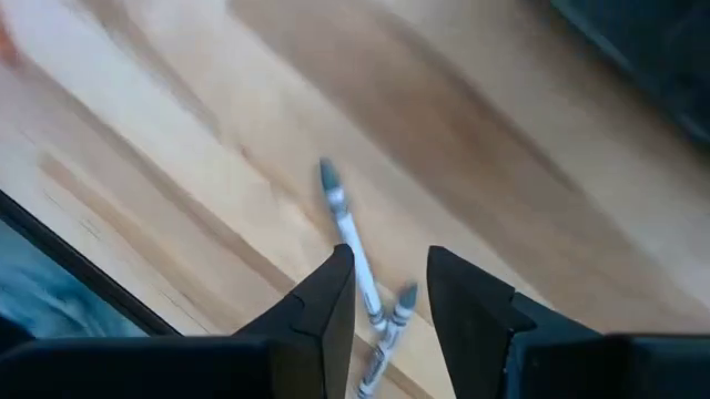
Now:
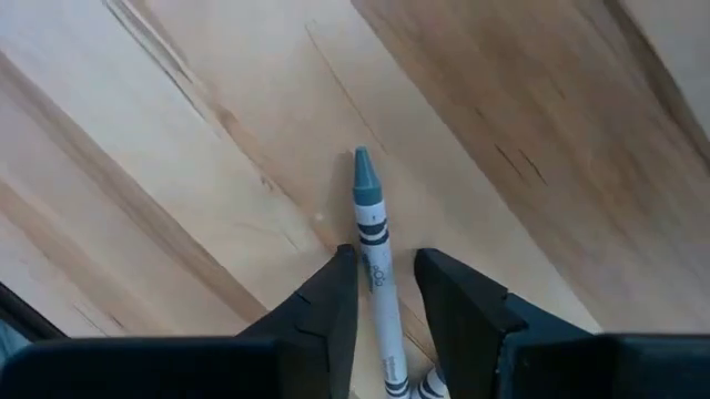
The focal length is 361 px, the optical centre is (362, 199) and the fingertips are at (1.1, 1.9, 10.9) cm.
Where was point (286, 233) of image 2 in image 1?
[291, 220]
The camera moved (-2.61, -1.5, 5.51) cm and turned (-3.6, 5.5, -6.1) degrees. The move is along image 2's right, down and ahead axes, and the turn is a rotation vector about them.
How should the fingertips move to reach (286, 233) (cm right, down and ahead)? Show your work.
In image 1: (291, 220)
Lens distortion: small
Corrected for the turn = (291, 220) rotated by (3.6, -5.5, 6.1) degrees = (254, 188)
Disparity in y = 188 - 233 = -45 px
Pixels from centre = 188 - 199 = -11 px
Depth = (focal length * move down - pixels from centre * move ahead) / disparity = (361 * (-1.5) - (-11) * 5.51) / (-45) = (-541.5 - (-60.61)) / (-45) = -480.89 / (-45) = 10.7 cm
Right of the camera = (x - centre x) * depth / focal length = (286 - 362) * 10.7 / 361 = -2.3 cm
Down from the camera = (y - centre y) * depth / focal length = (233 - 199) * 10.7 / 361 = 1.0 cm
Offset = (right, down, depth) - fingertips = (-2.3, 1.0, 10.7) - (1.1, 1.9, 10.9) = (-3.4, -0.9, -0.2) cm
Between the fingers? maybe
